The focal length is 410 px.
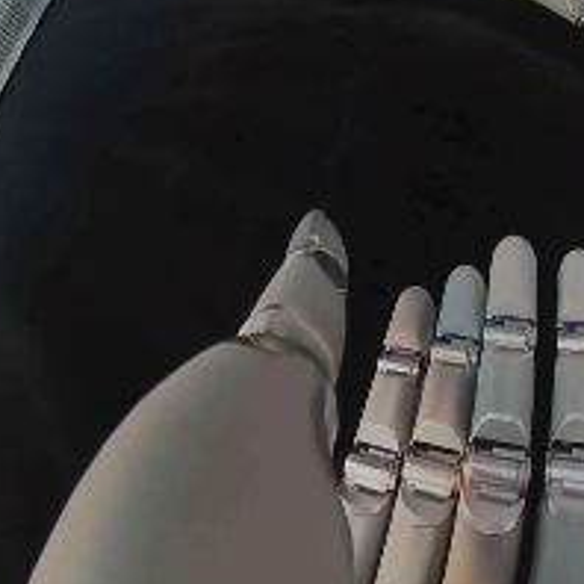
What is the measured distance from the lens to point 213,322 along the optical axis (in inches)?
22.08

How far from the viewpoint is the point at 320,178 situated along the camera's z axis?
0.59 meters

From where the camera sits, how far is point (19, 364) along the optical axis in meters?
0.65

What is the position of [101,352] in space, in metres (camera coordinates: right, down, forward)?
(-0.304, 0.070, 0.602)

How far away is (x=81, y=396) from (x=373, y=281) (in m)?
0.47

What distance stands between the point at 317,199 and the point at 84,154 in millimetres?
529

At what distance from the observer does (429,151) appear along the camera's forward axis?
0.56 m

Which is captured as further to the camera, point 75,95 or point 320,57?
point 75,95

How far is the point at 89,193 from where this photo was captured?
0.73m

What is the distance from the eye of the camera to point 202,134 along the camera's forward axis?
691 millimetres

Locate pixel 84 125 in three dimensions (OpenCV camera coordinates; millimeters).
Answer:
(-459, -313, 822)

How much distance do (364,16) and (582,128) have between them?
40.7cm

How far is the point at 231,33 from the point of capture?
77.0 cm

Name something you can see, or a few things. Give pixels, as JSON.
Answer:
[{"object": "flat palm", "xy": [432, 558]}]

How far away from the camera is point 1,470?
1.935 feet

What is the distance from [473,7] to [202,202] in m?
0.57

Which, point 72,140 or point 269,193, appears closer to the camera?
point 269,193
